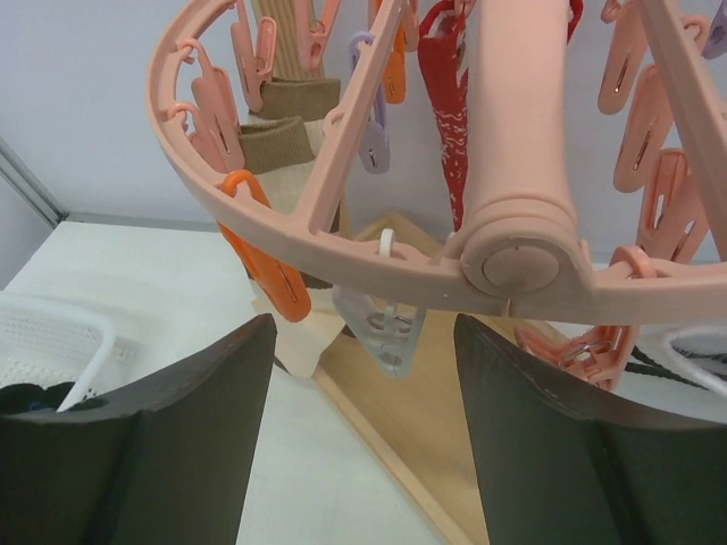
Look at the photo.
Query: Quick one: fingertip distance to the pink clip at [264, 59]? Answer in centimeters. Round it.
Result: 22
